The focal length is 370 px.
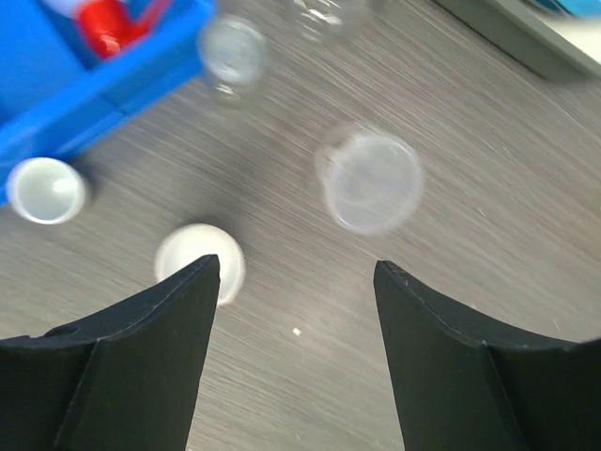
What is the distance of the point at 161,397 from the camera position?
0.295ft

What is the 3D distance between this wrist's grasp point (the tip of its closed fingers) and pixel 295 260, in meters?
0.17

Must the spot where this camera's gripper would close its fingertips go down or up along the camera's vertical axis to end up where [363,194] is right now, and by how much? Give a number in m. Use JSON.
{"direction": "up", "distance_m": 0.037}

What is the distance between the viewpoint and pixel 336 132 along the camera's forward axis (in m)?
0.32

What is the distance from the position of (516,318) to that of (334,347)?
0.606 ft

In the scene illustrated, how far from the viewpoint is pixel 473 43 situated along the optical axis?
1.102ft

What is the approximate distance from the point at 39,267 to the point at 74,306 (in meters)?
0.04

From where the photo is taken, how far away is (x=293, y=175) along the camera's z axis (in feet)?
1.03

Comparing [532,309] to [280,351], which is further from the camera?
[532,309]

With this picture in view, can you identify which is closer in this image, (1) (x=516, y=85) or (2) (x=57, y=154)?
(2) (x=57, y=154)

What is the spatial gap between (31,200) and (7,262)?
64 millimetres

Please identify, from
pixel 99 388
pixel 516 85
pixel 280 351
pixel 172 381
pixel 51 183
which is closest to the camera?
pixel 99 388

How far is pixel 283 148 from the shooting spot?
31.2 centimetres

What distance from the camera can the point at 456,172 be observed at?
340 millimetres

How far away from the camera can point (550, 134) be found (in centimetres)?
35.5

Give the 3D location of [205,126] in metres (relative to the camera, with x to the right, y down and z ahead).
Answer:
(-0.079, -0.081, 0.301)

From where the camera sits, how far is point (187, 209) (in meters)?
0.30

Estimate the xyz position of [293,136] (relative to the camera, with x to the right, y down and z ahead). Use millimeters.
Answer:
(-7, -75, 313)

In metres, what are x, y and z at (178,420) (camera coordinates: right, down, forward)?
(-0.035, 0.055, 0.103)

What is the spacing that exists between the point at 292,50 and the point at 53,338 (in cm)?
29.8

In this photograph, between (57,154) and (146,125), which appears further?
(146,125)

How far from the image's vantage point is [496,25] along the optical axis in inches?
12.18

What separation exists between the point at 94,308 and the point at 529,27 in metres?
0.41

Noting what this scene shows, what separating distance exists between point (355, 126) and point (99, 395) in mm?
296

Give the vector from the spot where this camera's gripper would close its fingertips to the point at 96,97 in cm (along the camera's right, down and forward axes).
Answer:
(-11.9, -9.3, 6.6)

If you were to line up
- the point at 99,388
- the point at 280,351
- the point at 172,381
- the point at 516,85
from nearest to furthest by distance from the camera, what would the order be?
1. the point at 99,388
2. the point at 172,381
3. the point at 280,351
4. the point at 516,85

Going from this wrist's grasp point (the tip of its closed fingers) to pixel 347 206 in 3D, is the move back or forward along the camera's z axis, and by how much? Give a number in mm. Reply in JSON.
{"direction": "forward", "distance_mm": 80}
